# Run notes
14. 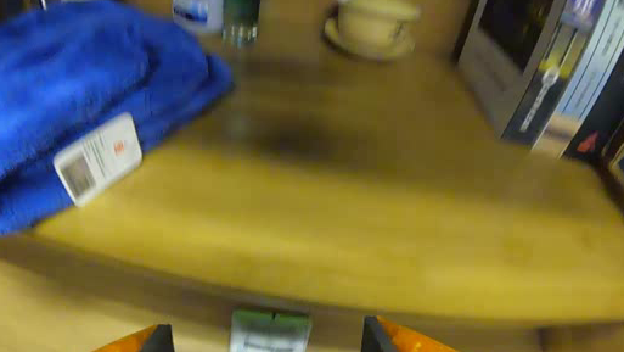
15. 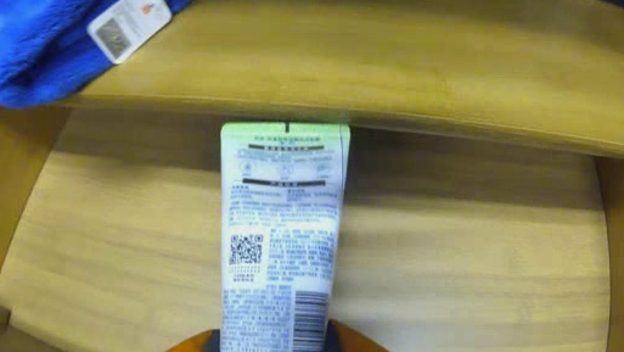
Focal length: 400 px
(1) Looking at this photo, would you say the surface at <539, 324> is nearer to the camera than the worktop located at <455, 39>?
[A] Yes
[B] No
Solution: B
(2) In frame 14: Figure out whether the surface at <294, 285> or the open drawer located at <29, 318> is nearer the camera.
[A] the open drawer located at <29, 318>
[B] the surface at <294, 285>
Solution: B
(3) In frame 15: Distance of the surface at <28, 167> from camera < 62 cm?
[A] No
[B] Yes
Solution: B
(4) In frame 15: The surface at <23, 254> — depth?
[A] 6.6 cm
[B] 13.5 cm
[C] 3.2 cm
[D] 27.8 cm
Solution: D
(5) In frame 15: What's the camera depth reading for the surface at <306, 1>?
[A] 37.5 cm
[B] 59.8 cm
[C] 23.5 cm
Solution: C
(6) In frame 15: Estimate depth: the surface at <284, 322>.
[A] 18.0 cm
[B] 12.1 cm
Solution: B
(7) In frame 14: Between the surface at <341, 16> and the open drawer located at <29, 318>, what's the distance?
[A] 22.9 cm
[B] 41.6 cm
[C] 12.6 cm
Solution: B
